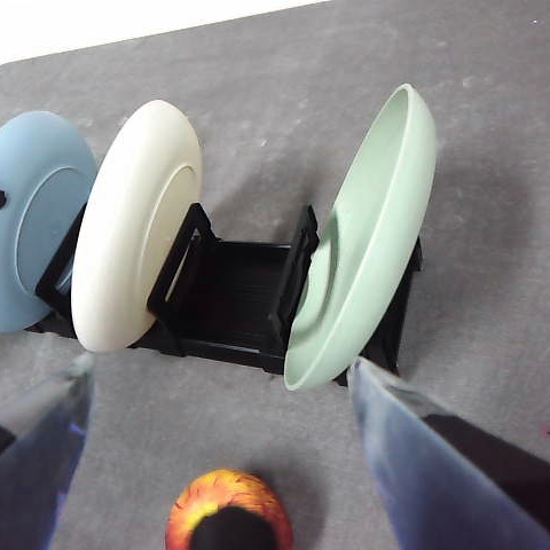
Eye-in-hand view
(1) Give the end-effector-frame move to the apple near 225,486, all three parts. Report lengths in centimetres.
Solution: 0.1 centimetres right / 15.4 centimetres down / 12.3 centimetres forward
